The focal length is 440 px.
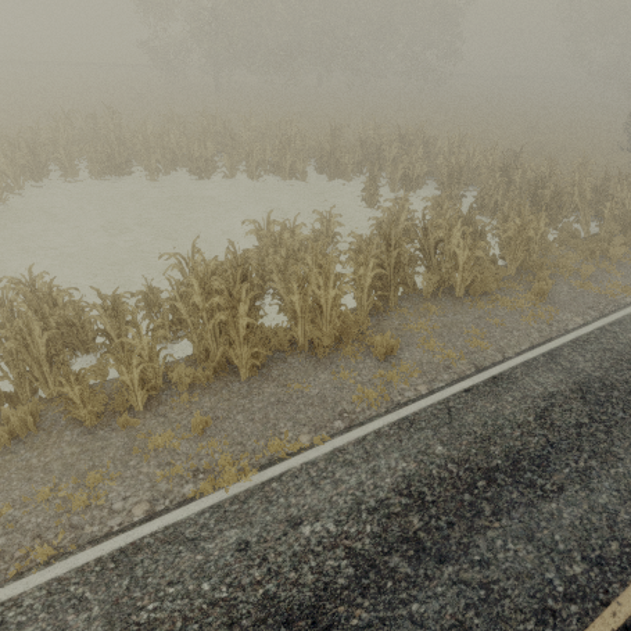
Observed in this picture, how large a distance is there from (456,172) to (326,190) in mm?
5402

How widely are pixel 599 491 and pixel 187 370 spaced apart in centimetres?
651

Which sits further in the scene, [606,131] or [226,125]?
[606,131]

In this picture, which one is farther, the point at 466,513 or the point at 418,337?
the point at 418,337

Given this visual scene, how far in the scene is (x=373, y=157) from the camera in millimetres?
19702

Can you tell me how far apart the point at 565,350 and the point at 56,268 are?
13187 mm

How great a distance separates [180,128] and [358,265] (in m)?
15.5

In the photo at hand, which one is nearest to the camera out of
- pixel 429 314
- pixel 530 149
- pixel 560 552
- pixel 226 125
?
pixel 560 552

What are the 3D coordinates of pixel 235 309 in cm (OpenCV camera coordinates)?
(-124, -7, 724)

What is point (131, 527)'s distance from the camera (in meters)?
5.59

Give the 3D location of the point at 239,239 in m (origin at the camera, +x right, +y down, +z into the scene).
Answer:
(-2.43, -2.49, 15.09)

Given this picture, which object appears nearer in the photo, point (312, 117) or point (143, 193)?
point (143, 193)

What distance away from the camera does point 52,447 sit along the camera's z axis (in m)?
6.83

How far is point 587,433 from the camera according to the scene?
6.49m

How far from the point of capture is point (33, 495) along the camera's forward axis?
6.15 meters

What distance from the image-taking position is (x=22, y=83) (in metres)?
33.2

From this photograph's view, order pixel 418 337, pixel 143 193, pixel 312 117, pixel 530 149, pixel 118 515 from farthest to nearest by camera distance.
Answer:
1. pixel 312 117
2. pixel 530 149
3. pixel 143 193
4. pixel 418 337
5. pixel 118 515

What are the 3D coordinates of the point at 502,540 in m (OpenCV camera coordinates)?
(2.28, 2.73, 5.10)

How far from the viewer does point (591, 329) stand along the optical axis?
9050 millimetres

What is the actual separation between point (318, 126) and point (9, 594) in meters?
25.3

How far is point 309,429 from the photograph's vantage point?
22.9 feet
